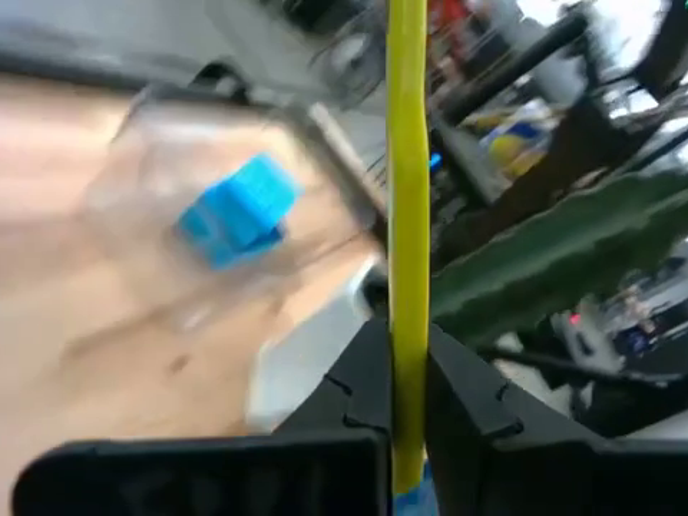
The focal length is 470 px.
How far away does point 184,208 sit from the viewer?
1.568 feet

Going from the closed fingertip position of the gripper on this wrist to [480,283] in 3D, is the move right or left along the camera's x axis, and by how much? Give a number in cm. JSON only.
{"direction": "right", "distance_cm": 8.5}

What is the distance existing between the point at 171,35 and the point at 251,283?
1858mm

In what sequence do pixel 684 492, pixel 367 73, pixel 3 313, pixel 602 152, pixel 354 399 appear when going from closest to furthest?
1. pixel 684 492
2. pixel 354 399
3. pixel 3 313
4. pixel 602 152
5. pixel 367 73

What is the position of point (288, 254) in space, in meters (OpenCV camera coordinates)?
(-0.067, -0.004, 0.581)

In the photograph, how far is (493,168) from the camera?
1.198 m

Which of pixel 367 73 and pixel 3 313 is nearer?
pixel 3 313

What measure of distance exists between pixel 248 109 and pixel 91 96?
0.258m

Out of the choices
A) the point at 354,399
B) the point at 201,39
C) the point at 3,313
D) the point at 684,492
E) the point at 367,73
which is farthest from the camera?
the point at 367,73

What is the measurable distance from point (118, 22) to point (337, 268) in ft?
5.239

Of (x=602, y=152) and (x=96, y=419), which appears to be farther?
(x=602, y=152)

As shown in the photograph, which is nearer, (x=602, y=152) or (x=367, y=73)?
(x=602, y=152)

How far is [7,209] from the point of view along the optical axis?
13.33 inches

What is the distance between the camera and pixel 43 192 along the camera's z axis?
1.208ft

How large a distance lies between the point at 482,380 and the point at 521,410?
0.034 ft

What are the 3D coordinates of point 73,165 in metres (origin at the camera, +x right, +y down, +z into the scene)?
(-0.229, -0.078, 0.403)

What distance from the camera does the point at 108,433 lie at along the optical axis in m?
0.306

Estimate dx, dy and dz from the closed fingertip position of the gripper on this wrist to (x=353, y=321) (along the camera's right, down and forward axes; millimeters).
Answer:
(-8, 28, 245)

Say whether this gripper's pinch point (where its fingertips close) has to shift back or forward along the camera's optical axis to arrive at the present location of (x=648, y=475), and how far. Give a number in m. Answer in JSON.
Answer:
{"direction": "back", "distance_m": 0.074}

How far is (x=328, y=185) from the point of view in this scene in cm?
77.5

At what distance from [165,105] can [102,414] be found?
371 millimetres

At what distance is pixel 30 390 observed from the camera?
0.287m

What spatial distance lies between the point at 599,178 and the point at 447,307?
1.070ft

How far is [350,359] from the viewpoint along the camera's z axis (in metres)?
0.084

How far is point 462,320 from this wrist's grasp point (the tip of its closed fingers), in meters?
0.237

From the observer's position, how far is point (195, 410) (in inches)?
14.23

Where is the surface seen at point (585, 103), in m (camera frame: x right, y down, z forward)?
(0.287, -0.183, 0.535)
